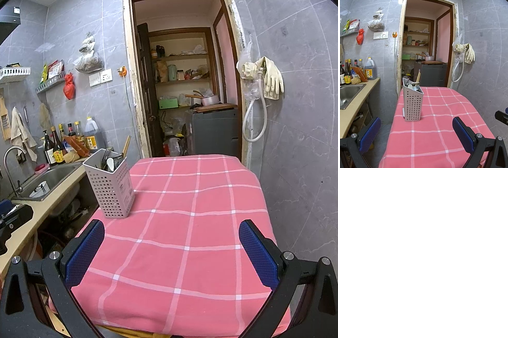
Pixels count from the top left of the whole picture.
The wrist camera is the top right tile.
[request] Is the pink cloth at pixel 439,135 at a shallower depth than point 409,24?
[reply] yes
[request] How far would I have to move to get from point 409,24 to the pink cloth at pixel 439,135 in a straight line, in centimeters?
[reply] about 246.4 centimeters
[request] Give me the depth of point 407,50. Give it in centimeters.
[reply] about 214.6 centimeters
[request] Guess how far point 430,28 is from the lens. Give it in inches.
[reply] about 80.0 inches
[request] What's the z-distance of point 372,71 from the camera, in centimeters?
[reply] about 78.2 centimeters
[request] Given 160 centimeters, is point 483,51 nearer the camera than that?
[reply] yes
